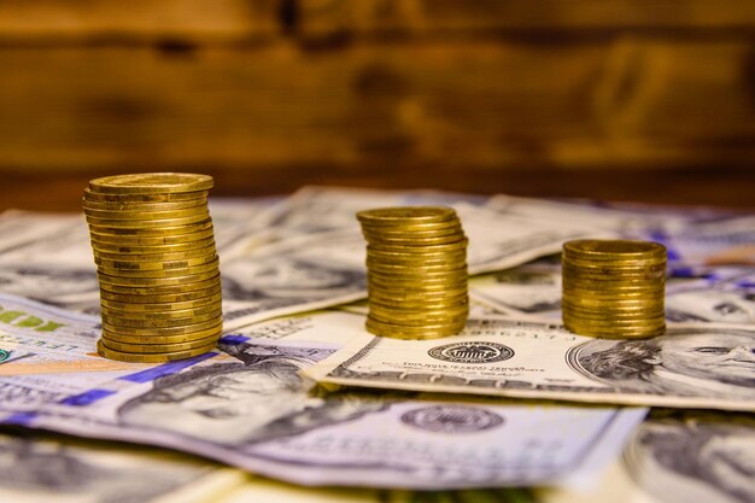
How far into the scene is point (739, 256), counting from the camera? Tell me briefly.
Answer: The camera sees point (739, 256) at a depth of 38.8 cm.
Estimate the real-world distance between point (689, 402) and the gold coin at pixel (142, 197). Tell me briefly.
Answer: As the crow flies, point (689, 402) to the gold coin at pixel (142, 197) is 11.6 cm.
From where this photo was taken, how far away is the gold coin at pixel (142, 197)? Tell me briefly.
Answer: The distance from the camera to the gold coin at pixel (142, 197) is 28.8 cm.
Checking: how far is point (593, 310) from my camera right now? Tell me briefly.
Answer: Point (593, 310) lies at roughly 31.2 cm from the camera.
Distance from point (146, 333) to point (739, 256)? Tell me briefly.
Answer: Measured in 3D, the distance from point (739, 256) to point (146, 333) is 17.6 cm.
